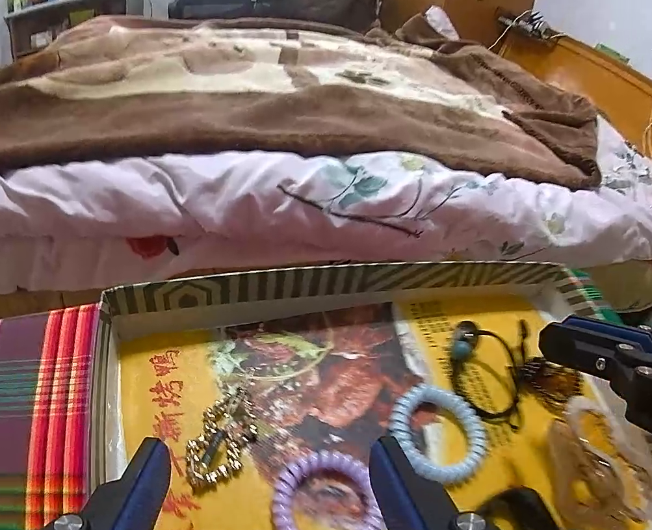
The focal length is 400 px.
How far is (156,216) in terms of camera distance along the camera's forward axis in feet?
1.43

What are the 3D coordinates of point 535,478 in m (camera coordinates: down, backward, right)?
(0.111, -0.179, 0.123)

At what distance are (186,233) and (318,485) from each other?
36.7 cm

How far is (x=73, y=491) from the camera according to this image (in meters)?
0.13

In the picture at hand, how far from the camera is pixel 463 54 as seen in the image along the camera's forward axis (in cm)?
142.4

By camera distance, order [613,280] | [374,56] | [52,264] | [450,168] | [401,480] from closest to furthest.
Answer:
[401,480] → [52,264] → [450,168] → [613,280] → [374,56]

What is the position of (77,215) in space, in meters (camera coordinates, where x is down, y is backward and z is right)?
(-0.070, -0.403, -0.285)

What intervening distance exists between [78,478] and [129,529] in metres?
0.11

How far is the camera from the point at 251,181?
460mm

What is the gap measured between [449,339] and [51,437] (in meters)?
0.24

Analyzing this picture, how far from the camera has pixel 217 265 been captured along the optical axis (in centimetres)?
49.3

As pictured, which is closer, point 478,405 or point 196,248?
point 478,405

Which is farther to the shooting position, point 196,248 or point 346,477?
point 196,248

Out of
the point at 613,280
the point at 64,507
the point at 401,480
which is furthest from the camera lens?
the point at 613,280

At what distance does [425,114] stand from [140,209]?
0.63 m

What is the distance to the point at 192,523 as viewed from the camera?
0.14 meters

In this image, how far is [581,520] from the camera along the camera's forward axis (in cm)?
15.5

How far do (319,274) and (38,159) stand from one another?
1.421 ft

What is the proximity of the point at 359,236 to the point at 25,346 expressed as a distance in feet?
1.30

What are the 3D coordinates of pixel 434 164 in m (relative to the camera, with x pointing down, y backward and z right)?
(-0.155, -0.576, 0.164)

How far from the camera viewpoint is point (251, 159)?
481mm

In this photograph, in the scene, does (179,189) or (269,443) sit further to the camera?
(179,189)

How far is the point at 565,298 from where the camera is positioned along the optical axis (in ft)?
0.92
